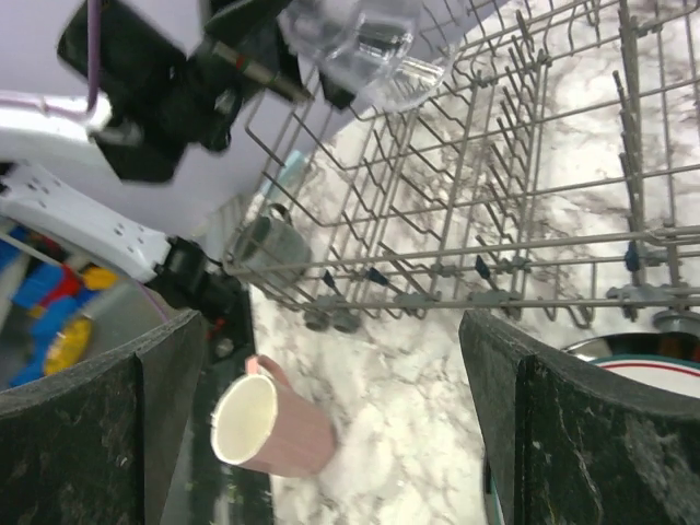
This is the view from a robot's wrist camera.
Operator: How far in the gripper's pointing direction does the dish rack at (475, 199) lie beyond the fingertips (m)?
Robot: 0.320
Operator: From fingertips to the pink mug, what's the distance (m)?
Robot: 0.271
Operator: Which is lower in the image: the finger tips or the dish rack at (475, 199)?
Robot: the finger tips
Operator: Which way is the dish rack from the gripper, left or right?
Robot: right
